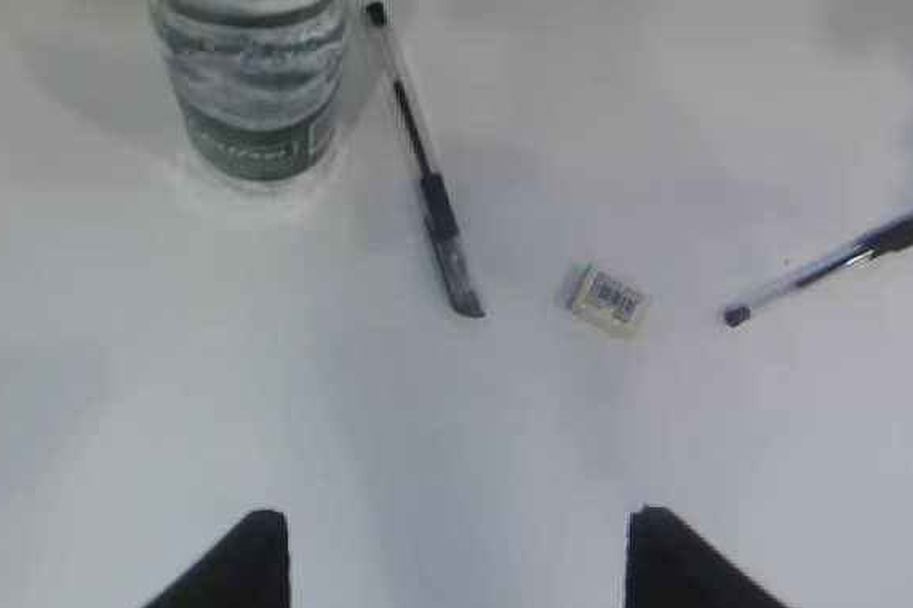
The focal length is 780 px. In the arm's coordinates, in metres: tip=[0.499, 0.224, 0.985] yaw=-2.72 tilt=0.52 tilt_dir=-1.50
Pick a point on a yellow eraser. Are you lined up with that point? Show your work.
Yellow eraser: at (609, 303)
Going straight down, the gripper lands at: (352, 490)
Offset right in the image ≈ 0.114 m
Offset up in the image ≈ 0.084 m
Image right, in the arm's axes = (cos(yaw), sin(yaw)) = (cos(-2.72), sin(-2.72)) = (-0.912, -0.409)
Image up, in the arm's axes = (-sin(yaw), cos(yaw)) = (0.409, -0.912)
Move = offset right * image right + offset up * image up = 0.114 * (-0.912, -0.409) + 0.084 * (0.409, -0.912) = (-0.070, -0.123) m
Target = tip + move = (0.499, 0.224) + (-0.070, -0.123) = (0.429, 0.101) m
Length of the move = sqrt((-0.070)^2 + (-0.123)^2) = 0.142 m
Lined up (within 0.02 m)? 0.142 >= 0.02, so no
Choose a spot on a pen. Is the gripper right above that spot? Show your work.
Pen: at (442, 228)
Going straight down, the gripper lands at: (352, 490)
Offset right in the image ≈ 0.036 m
Offset up in the image ≈ 0.113 m
Image right, in the arm's axes = (cos(yaw), sin(yaw)) = (cos(-2.72), sin(-2.72)) = (-0.912, -0.409)
Image up, in the arm's axes = (-sin(yaw), cos(yaw)) = (0.409, -0.912)
Move = offset right * image right + offset up * image up = 0.036 * (-0.912, -0.409) + 0.113 * (0.409, -0.912) = (0.013, -0.118) m
Target = tip + move = (0.499, 0.224) + (0.013, -0.118) = (0.512, 0.106) m
Length of the move = sqrt(0.013^2 + (-0.118)^2) = 0.119 m
Lined up (within 0.02 m)? 0.119 >= 0.02, so no
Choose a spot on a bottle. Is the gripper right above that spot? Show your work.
Bottle: at (255, 64)
Going straight down, the gripper lands at: (352, 490)
Offset right in the image ≈ -0.040 m
Offset up in the image ≈ 0.129 m
Image right, in the arm's axes = (cos(yaw), sin(yaw)) = (cos(-2.72), sin(-2.72)) = (-0.912, -0.409)
Image up, in the arm's axes = (-sin(yaw), cos(yaw)) = (0.409, -0.912)
Move = offset right * image right + offset up * image up = -0.040 * (-0.912, -0.409) + 0.129 * (0.409, -0.912) = (0.089, -0.101) m
Target = tip + move = (0.499, 0.224) + (0.089, -0.101) = (0.588, 0.123) m
Length of the move = sqrt(0.089^2 + (-0.101)^2) = 0.135 m
Lined up (within 0.02 m)? 0.135 >= 0.02, so no
